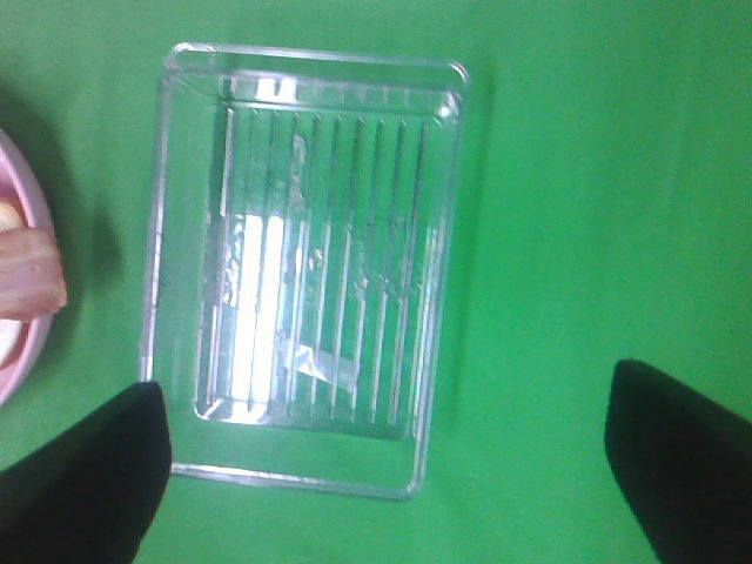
Q: Looking down the gripper's axis, how far ahead of the tips is the bacon strip at (32, 284)?
A) 82 millimetres
B) 158 millimetres
A: B
Q: Do we move right or left to line up with the bacon strip at (32, 284)?
A) left
B) right
A: A
